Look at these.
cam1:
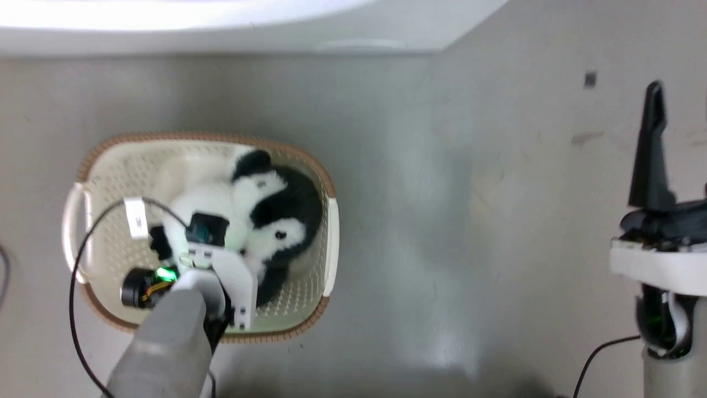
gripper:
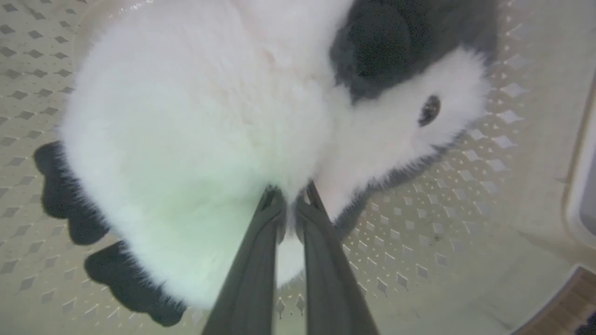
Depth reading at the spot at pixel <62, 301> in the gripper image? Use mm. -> About 119 mm
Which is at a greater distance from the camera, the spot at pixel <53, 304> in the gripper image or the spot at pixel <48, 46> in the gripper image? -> The spot at pixel <48, 46> in the gripper image
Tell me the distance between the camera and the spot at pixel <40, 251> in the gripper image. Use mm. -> About 123 mm
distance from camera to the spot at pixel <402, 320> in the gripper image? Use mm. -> About 123 mm
